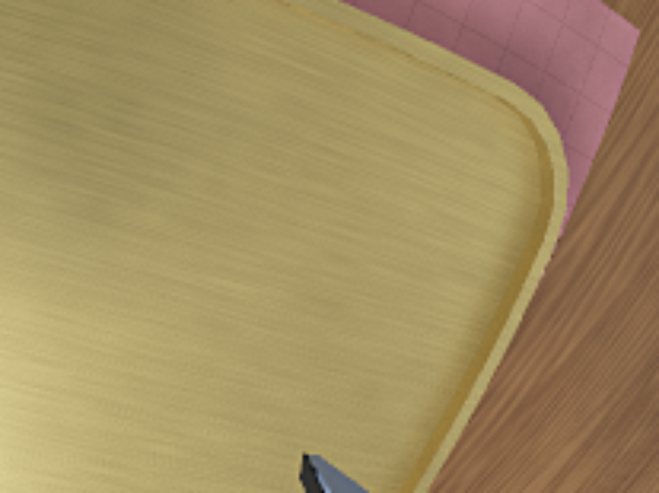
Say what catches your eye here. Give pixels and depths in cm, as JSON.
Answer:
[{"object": "tray", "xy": [84, 246], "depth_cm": 21.6}]

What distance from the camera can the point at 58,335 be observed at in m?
0.22

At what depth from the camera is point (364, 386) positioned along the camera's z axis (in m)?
0.27

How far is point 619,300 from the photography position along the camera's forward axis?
1.025 feet

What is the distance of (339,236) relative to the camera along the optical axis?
9.69 inches

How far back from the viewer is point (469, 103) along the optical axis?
248 mm

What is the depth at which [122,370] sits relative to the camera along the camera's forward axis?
235 mm

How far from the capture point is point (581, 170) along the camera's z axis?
0.916 ft
